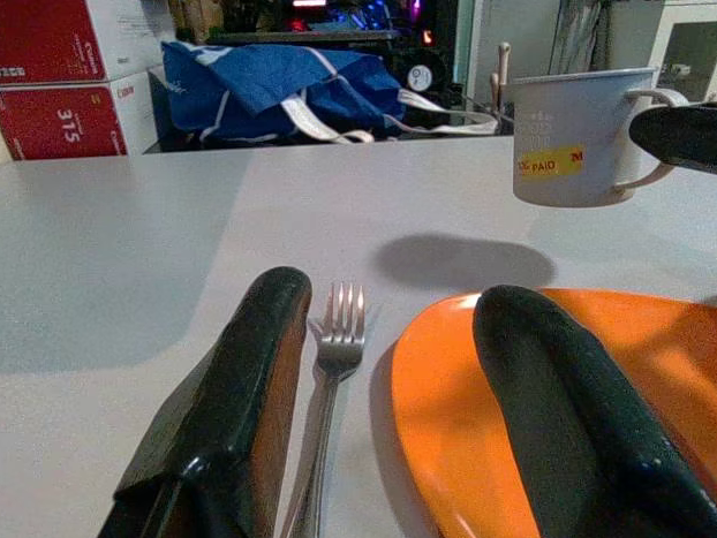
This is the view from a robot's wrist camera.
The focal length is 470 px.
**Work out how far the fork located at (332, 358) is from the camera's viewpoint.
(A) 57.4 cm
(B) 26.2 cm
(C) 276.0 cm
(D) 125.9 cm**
B

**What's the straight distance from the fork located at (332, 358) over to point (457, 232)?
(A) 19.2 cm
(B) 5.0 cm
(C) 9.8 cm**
A

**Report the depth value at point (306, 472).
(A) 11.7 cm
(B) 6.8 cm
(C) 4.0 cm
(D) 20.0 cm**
D

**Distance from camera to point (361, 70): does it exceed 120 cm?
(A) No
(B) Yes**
A

